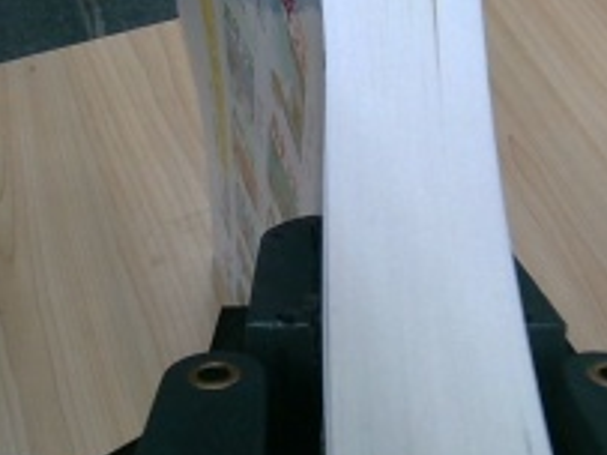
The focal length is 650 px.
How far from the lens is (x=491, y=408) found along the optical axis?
0.215ft

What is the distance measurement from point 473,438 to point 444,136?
1.38 inches

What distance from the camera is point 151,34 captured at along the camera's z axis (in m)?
0.417

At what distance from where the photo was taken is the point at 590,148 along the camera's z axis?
384mm

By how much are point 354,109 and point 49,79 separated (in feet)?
1.197

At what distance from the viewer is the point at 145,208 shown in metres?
0.356

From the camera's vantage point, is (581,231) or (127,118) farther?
(127,118)

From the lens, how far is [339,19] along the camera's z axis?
8.1 centimetres

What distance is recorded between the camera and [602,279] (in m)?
0.342

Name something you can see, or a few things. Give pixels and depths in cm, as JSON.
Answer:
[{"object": "white page block", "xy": [420, 321], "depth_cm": 7.0}]

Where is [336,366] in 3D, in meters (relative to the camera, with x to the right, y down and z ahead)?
(0.003, 0.014, 0.067)

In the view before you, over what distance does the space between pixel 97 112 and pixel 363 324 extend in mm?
351

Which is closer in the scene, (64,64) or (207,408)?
(207,408)

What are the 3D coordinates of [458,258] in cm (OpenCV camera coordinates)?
(1.8, 0.4, 7.4)

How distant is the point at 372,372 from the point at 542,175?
0.338 meters

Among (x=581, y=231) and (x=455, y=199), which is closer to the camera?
(x=455, y=199)

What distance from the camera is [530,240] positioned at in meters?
0.352

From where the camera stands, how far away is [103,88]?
0.396m
